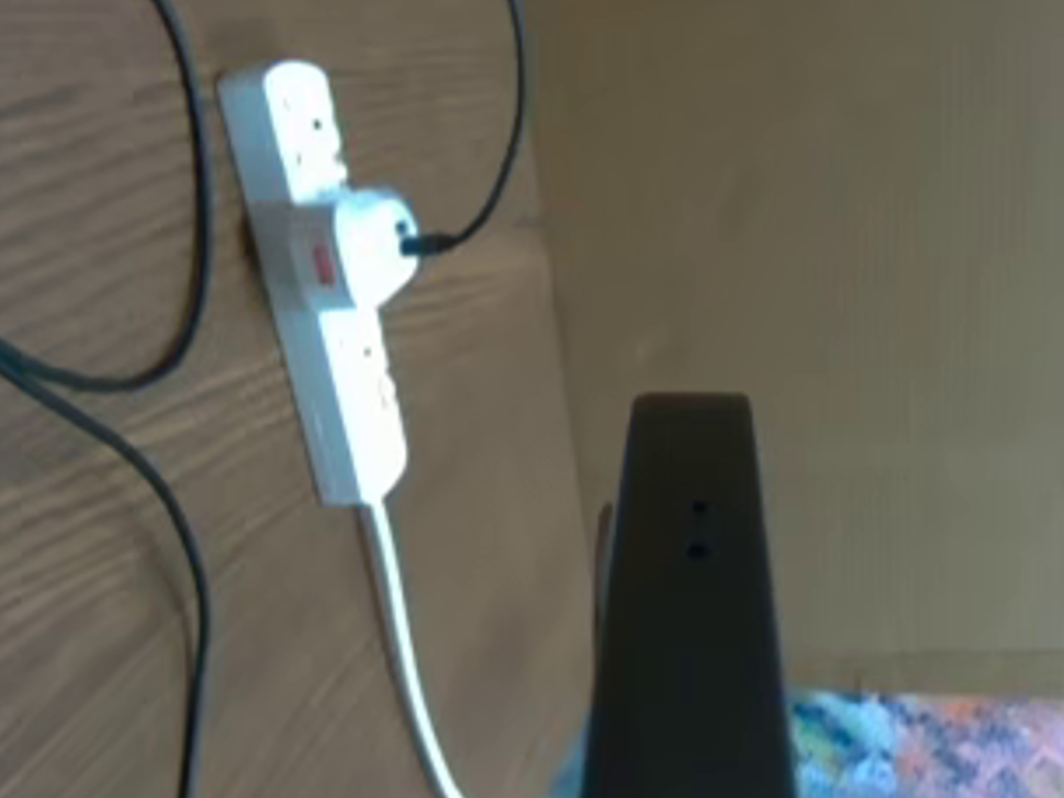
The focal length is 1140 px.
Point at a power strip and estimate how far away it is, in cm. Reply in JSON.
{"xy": [330, 232], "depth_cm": 49.8}
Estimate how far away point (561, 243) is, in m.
0.92
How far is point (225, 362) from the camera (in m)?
0.50
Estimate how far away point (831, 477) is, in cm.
96.2
